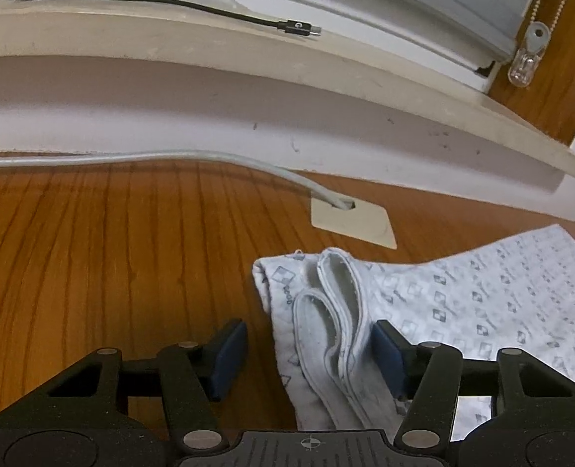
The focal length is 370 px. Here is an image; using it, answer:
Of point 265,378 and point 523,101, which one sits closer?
point 265,378

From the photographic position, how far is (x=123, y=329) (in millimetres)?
154

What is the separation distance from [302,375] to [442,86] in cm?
26.9

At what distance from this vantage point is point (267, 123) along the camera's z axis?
0.926ft

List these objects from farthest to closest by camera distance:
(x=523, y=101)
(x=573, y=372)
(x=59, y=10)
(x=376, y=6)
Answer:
(x=523, y=101) > (x=376, y=6) > (x=573, y=372) > (x=59, y=10)

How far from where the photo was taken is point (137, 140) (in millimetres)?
257

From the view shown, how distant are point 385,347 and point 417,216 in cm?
22.9

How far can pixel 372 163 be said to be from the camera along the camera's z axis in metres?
0.338

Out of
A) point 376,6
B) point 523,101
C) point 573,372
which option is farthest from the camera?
point 523,101

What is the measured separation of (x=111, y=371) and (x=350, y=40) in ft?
1.102

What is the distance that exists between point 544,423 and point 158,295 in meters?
0.169

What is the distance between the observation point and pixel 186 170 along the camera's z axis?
0.267 m

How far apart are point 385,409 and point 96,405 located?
0.101 metres

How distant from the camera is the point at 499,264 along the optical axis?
0.272 m

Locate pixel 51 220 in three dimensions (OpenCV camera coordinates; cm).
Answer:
(-14.0, -0.8, 18.7)

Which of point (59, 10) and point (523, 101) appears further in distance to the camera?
point (523, 101)

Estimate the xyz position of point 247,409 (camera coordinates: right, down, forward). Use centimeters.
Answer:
(-1.7, 7.3, 14.1)

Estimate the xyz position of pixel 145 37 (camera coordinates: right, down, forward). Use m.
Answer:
(-0.082, -0.110, 0.177)

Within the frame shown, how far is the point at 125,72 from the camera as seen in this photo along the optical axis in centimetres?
22.2

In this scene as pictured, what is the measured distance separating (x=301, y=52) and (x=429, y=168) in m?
0.208

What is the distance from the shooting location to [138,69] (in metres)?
0.225

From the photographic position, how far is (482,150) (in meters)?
0.362

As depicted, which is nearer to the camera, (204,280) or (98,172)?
(204,280)
